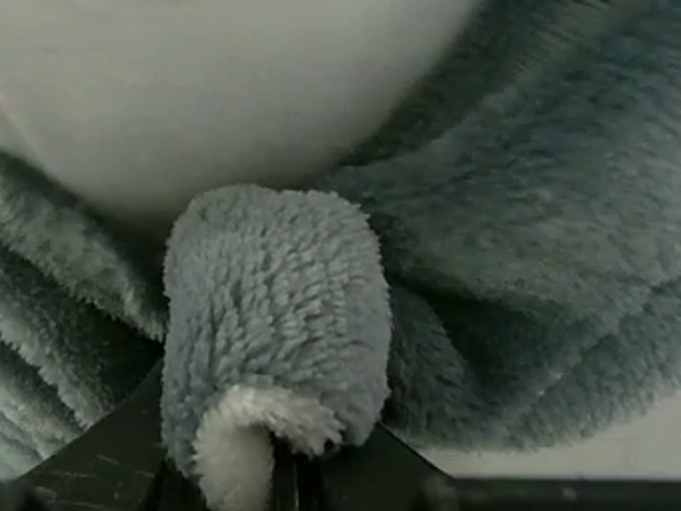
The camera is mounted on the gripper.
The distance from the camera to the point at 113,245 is 0.124 meters.
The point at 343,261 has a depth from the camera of 0.097 meters.
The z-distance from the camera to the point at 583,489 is 0.035 meters.
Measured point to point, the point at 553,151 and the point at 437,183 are 0.016 meters apart.
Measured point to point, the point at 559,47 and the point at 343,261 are 0.046 meters apart.
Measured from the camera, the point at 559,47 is 0.114 meters away.
